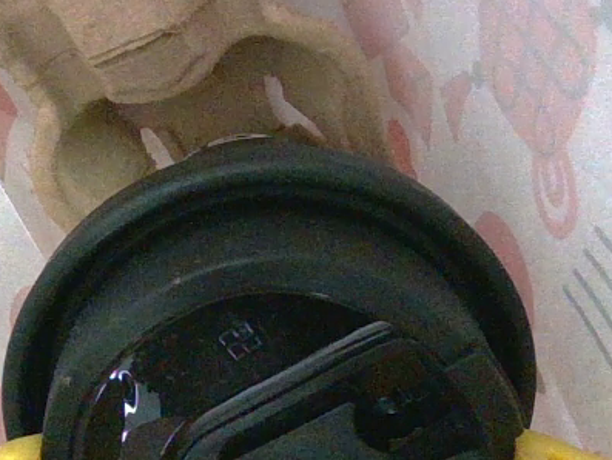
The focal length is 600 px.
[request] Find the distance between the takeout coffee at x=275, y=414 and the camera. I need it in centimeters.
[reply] 7.4 cm
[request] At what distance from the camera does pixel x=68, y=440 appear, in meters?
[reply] 0.073 m
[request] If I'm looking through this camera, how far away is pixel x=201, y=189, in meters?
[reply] 0.078 m
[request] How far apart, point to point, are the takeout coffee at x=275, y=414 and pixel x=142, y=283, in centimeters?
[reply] 2.3 cm
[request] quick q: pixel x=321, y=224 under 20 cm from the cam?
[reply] yes
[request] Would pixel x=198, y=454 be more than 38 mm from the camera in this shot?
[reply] yes
